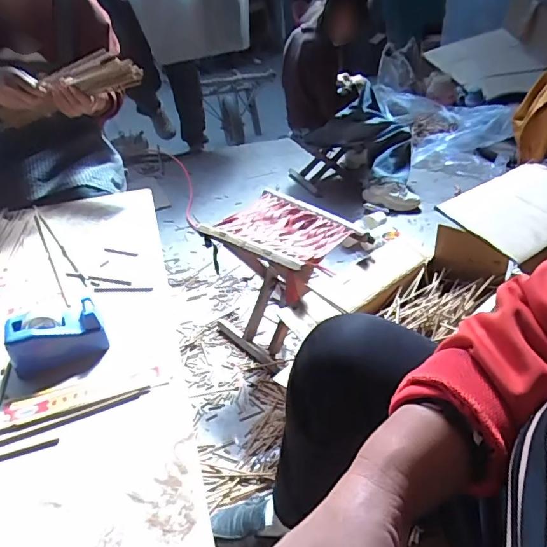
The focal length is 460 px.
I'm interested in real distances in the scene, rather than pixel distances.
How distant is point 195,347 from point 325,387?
707 mm

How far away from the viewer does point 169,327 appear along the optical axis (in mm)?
1216

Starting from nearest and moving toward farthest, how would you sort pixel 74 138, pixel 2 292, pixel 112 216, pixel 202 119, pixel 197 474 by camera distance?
pixel 197 474 < pixel 2 292 < pixel 112 216 < pixel 74 138 < pixel 202 119

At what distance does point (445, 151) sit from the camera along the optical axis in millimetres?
1967

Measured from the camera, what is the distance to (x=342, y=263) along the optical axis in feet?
4.649

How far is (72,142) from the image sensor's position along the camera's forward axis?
3.877 ft

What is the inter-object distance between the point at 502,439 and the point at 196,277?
46.83 inches

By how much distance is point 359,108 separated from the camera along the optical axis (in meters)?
1.796

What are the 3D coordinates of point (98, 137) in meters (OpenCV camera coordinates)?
(-0.459, -0.358, 1.200)

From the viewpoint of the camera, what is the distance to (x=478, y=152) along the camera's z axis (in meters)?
1.996

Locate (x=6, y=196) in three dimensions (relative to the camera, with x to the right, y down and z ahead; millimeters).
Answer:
(-690, -200, 1181)

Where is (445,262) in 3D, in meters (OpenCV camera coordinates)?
(0.372, -0.024, 0.987)

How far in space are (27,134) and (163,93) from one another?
164.0 centimetres

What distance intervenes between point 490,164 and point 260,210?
1.283 metres

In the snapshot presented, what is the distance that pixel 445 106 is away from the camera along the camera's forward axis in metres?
2.341

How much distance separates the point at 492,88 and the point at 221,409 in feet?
7.183

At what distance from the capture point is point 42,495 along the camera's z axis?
1.255 ft

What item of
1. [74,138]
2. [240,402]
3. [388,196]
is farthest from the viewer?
[388,196]

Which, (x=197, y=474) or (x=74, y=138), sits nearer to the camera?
(x=197, y=474)

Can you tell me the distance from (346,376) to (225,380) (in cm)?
61.8

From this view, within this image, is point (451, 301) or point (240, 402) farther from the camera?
point (240, 402)

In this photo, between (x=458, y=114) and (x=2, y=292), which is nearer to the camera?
(x=2, y=292)

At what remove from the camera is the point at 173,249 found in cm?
159.1
